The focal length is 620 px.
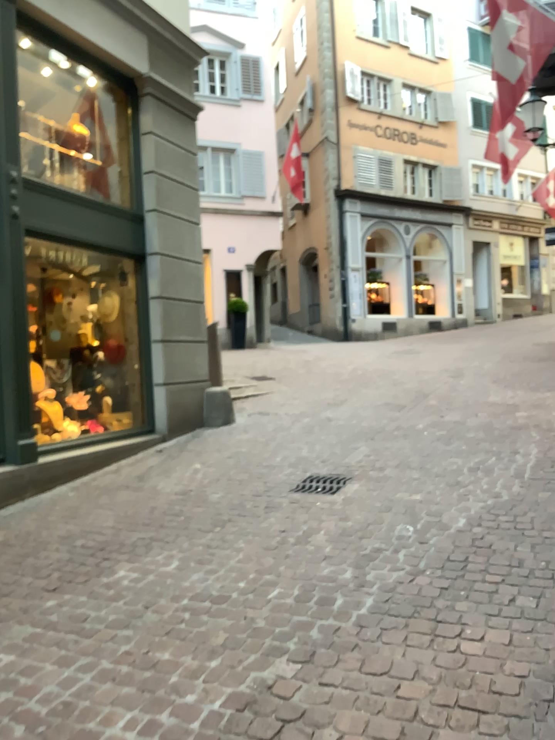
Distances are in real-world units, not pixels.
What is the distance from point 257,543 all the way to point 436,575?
1.08 m

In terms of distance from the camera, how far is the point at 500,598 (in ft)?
8.73

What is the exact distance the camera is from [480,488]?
4199 mm

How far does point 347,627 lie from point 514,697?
2.34 ft

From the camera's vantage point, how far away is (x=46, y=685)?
2.33 metres

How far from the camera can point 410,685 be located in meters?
2.11

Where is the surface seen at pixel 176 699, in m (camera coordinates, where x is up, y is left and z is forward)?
(-1.18, 0.35, 2.17)

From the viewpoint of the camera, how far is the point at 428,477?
15.0 ft

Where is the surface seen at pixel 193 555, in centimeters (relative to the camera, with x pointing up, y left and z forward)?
(-108, 46, 349)

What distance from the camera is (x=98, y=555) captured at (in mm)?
3600

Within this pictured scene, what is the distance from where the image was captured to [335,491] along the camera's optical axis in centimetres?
445

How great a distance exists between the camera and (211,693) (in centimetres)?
218

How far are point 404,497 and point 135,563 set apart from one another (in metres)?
1.81

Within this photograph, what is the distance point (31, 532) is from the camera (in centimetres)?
409

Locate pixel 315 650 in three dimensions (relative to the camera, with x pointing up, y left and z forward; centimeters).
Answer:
(-110, -15, 238)
